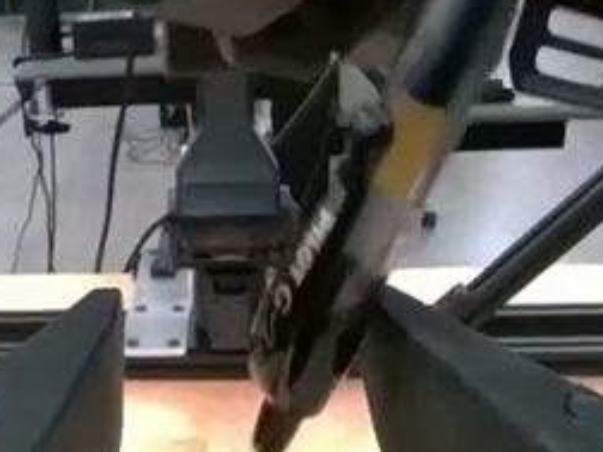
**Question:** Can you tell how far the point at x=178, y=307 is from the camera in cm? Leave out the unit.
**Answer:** 62.4

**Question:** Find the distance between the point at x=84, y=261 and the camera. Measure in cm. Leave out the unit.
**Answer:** 271.8

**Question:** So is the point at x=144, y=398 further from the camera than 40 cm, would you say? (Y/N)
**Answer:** Y

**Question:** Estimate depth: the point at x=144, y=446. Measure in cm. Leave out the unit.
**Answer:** 49.9

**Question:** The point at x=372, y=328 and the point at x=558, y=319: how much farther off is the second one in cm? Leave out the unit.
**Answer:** 52.7

